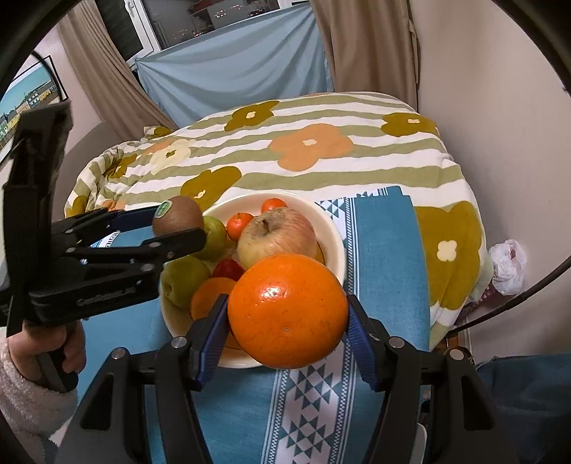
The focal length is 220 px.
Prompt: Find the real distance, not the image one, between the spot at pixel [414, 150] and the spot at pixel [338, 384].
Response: approximately 25.6 inches

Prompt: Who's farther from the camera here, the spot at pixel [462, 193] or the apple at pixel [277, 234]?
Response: the spot at pixel [462, 193]

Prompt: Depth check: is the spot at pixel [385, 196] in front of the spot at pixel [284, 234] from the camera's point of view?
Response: no

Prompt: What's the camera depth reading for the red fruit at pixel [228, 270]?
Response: approximately 7.8 inches

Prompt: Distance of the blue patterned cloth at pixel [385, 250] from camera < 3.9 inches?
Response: no

